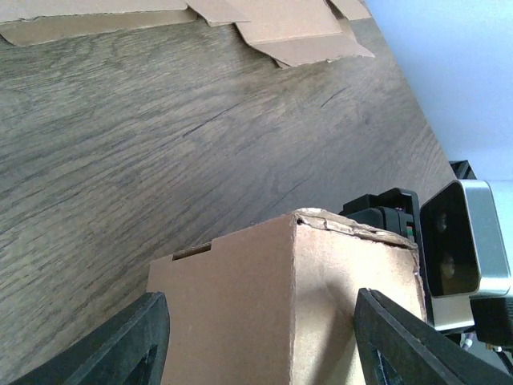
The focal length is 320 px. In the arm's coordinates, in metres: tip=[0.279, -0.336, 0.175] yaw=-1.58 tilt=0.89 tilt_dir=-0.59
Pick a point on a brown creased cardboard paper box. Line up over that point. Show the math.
Brown creased cardboard paper box: at (260, 297)
Going straight down, the gripper lands at: (261, 309)
Gap right in the picture ≈ 0.000 m
Gap up in the picture ≈ 0.003 m
Picture right, in the arm's axes = (cos(yaw), sin(yaw)) = (cos(-1.58), sin(-1.58)) = (-0.009, -1.000)
Picture up, in the arm's axes = (-sin(yaw), cos(yaw)) = (1.000, -0.009)
Move = gap right × picture right + gap up × picture up = 0.000 × (-0.009, -1.000) + 0.003 × (1.000, -0.009) = (0.003, 0.000) m
New position = tip + move = (0.279, -0.336) + (0.003, 0.000) = (0.282, -0.336) m
Distance to move = √(0.003² + 0.000²) = 0.003 m
Lined up to begin with (within 0.02 m)? 0.003 < 0.02, so yes
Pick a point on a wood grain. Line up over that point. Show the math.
Wood grain: at (155, 140)
Going straight down, the gripper lands at: (261, 309)
Gap right in the picture ≈ 0.006 m (measured in the arm's xy plane; from this camera angle, the point appears left of the landing spot)
Gap up in the picture ≈ 0.122 m
Picture right, in the arm's axes = (cos(yaw), sin(yaw)) = (cos(-1.58), sin(-1.58)) = (-0.009, -1.000)
Picture up, in the arm's axes = (-sin(yaw), cos(yaw)) = (1.000, -0.009)
Move = gap right × picture right + gap up × picture up = 0.006 × (-0.009, -1.000) + 0.122 × (1.000, -0.009) = (0.122, -0.007) m
New position = tip + move = (0.279, -0.336) + (0.122, -0.007) = (0.401, -0.343) m
Distance to move = √(0.122² + (-0.007)²) = 0.122 m
Lined up to begin with (within 0.02 m)? 0.122 ≥ 0.02, so no
